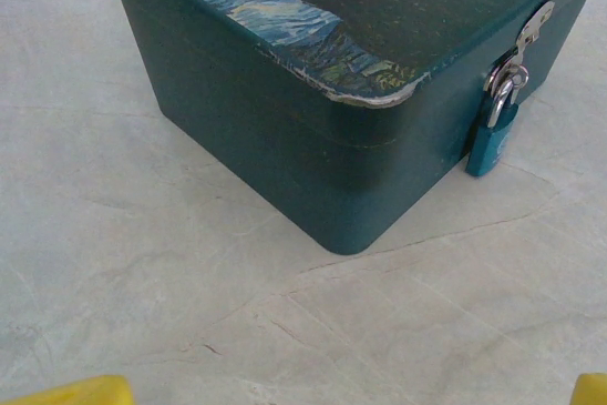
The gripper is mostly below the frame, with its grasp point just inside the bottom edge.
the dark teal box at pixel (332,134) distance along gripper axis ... 4.5 centimeters
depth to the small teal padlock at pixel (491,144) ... 17.7 centimeters
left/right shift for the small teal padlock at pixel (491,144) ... 5.8 centimeters to the right
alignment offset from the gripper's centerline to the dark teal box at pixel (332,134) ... 0.5 centimeters to the left / 4.6 centimeters up
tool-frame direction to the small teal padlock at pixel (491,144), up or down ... up
